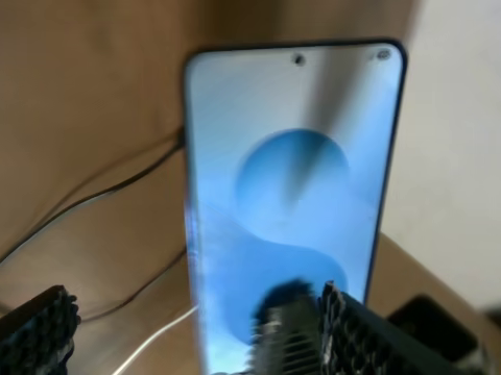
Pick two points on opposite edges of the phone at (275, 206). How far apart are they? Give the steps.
Physical size ≈ 7.3 cm
Opposite edges: (187, 208), (381, 205)
Apparent size = √((381 − 187)² + (208 − 205)²) = 194 px
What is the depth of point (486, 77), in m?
0.41
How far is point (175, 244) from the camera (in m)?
0.45
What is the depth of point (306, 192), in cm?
12.2
